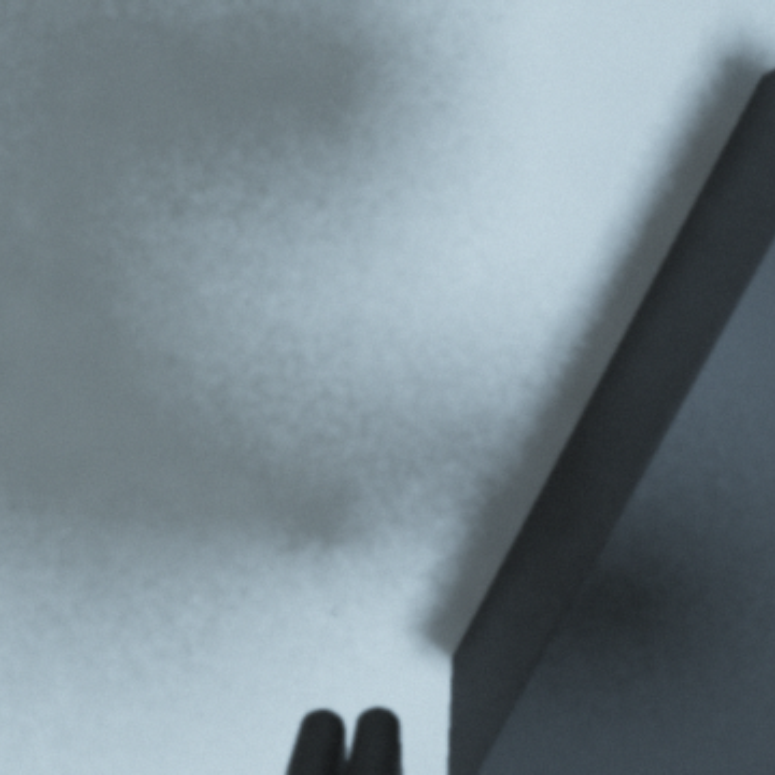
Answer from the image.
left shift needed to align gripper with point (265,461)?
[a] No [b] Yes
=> b
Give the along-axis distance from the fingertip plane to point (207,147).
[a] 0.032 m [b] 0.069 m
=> b
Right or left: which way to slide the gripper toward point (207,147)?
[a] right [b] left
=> b
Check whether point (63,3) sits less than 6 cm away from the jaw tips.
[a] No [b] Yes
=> a
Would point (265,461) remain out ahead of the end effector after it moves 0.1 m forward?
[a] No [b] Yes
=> a
